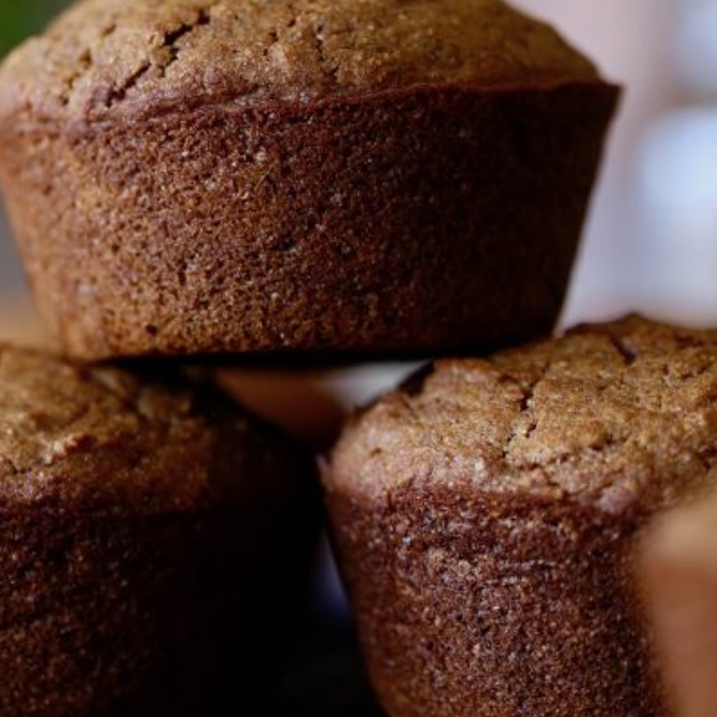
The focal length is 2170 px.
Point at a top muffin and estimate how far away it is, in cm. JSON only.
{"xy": [279, 33], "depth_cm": 23.5}
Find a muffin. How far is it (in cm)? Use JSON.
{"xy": [293, 158], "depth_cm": 23.6}
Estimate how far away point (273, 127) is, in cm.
23.5
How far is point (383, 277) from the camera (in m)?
0.24
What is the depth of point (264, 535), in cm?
25.2
